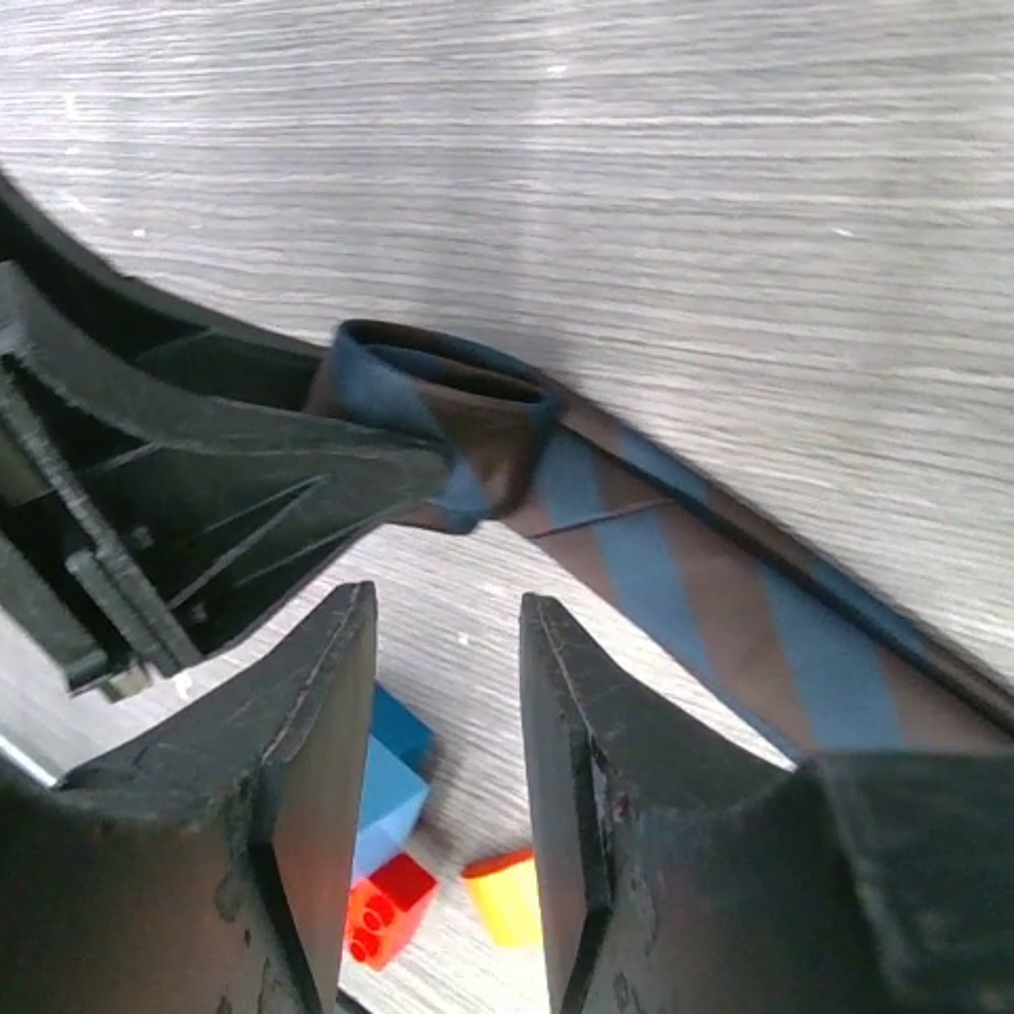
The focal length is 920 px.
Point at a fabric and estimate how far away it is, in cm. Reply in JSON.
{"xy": [831, 674], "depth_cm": 21.2}
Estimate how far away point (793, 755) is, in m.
0.223
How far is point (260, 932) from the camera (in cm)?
6.8
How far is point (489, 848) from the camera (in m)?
0.306
